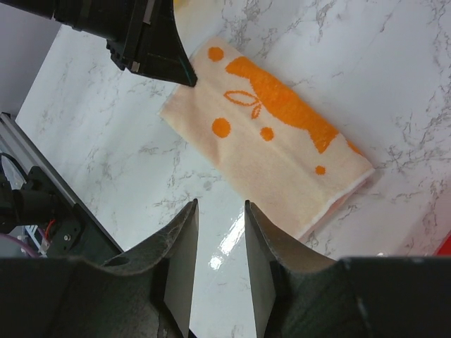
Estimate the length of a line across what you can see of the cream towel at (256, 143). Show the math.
Actual span ≈ 13.1 cm
Endpoints: (226, 178), (298, 97)
Apparent span = √((298 − 226)² + (178 − 97)²) = 108 px
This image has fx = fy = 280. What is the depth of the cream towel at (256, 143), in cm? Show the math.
Depth = focal length × actual span ÷ apparent span = 280 × 13.1 ÷ 108 = 34.0 cm
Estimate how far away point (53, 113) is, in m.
0.560
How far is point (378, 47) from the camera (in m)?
0.303
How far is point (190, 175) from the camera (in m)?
0.392
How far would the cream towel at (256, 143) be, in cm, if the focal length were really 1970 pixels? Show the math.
Depth = focal length × actual span ÷ apparent span = 1970 × 13.1 ÷ 108 = 239.0 cm
